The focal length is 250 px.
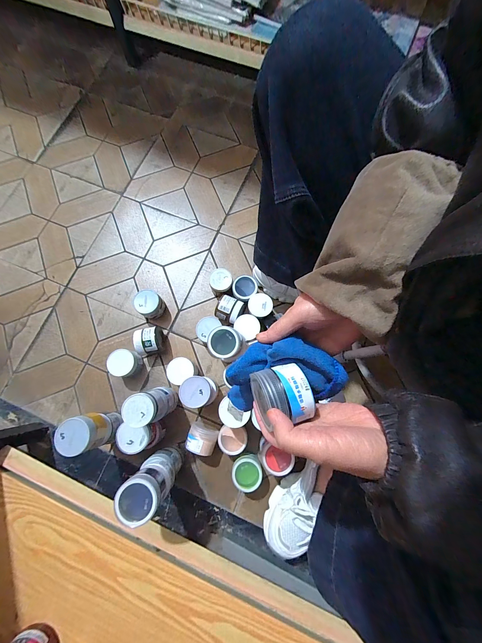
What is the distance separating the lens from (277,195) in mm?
291

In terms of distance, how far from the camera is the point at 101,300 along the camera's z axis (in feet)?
2.056

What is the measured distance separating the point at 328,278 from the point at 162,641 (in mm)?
576

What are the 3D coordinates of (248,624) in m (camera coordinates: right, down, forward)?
(0.011, 0.468, 0.385)

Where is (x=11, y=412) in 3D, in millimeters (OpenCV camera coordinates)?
(-521, 205, 564)

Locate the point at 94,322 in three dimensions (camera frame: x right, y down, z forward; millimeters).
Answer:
(-363, 2, 615)

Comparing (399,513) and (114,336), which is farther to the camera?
(114,336)

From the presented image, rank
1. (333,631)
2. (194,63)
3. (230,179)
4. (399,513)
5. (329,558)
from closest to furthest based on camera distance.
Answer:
(399,513), (329,558), (333,631), (230,179), (194,63)

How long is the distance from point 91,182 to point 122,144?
0.149m

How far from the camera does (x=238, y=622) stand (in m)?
0.385

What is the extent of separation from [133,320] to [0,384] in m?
0.329

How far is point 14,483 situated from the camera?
16.80 inches

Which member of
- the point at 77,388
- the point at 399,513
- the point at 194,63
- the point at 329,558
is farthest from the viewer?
the point at 194,63

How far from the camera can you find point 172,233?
26.51 inches

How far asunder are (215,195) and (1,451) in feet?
2.418

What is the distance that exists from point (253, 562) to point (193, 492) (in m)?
0.164

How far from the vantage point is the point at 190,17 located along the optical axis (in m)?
0.659

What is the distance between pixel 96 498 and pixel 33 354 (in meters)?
0.369

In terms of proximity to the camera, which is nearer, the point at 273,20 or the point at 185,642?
the point at 185,642

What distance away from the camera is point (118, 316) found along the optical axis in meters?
0.618

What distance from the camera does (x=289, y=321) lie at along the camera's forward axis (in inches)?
10.29

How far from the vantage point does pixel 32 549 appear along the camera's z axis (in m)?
0.401
